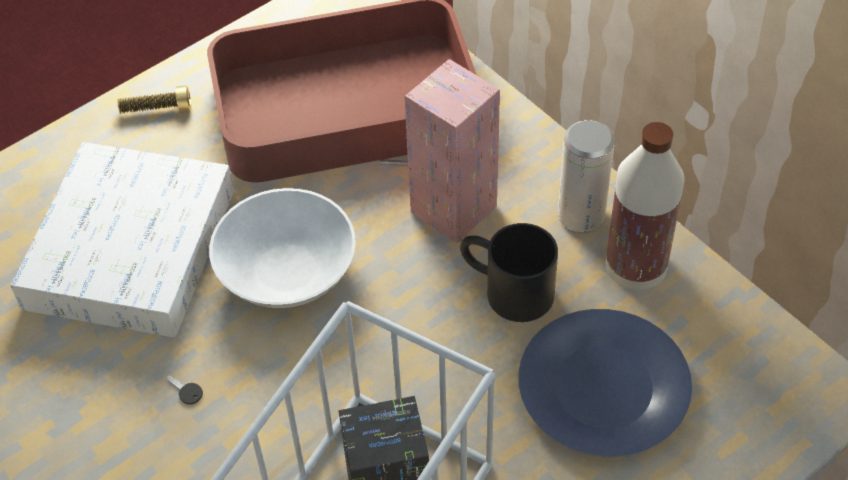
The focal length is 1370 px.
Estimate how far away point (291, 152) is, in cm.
156.1
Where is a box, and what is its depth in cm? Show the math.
Position in the image: (124, 239)
Edge pixels: (49, 207), (202, 268)
Size in pixels = sqrt((202 - 49)^2 + (268 - 207)^2) = 165 px
Physical size: about 18.5 cm
Distance from the camera = focal length * physical size / size in pixels = 1370 * 18.5 / 165 = 153.6 cm
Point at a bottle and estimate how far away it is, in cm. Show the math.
Position in the image: (645, 211)
Edge pixels: (613, 201), (678, 210)
Size in pixels = sqrt((678 - 613)^2 + (210 - 201)^2) = 66 px
Physical size: about 6.6 cm
Distance from the camera = focal length * physical size / size in pixels = 1370 * 6.6 / 66 = 137.0 cm
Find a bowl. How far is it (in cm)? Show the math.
Position in the image: (282, 247)
Edge pixels: (209, 248), (354, 248)
Size in pixels = 354 - 209 = 145 px
Physical size: about 15.6 cm
Distance from the camera = focal length * physical size / size in pixels = 1370 * 15.6 / 145 = 147.4 cm
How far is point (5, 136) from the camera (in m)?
2.788
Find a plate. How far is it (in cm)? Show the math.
Position in the image: (605, 382)
Edge pixels: (518, 382), (691, 382)
Size in pixels = 691 - 518 = 173 px
Physical size: about 17.5 cm
Distance from the camera = focal length * physical size / size in pixels = 1370 * 17.5 / 173 = 138.6 cm
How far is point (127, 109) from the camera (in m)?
1.642
